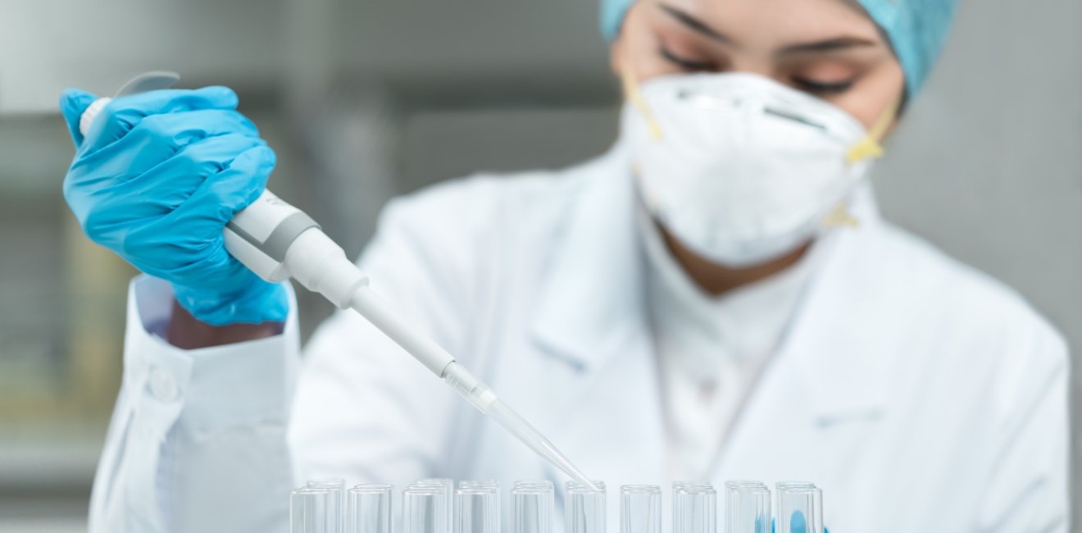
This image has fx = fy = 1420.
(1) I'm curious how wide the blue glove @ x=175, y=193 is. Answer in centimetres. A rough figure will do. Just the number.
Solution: 8
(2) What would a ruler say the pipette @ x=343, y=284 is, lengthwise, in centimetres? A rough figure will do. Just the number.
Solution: 26
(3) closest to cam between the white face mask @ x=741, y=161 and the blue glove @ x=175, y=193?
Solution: blue glove
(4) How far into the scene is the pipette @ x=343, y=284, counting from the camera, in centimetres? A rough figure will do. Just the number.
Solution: 58
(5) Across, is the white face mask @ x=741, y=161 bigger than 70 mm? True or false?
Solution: True
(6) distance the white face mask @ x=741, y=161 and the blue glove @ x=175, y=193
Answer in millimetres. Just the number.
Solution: 330
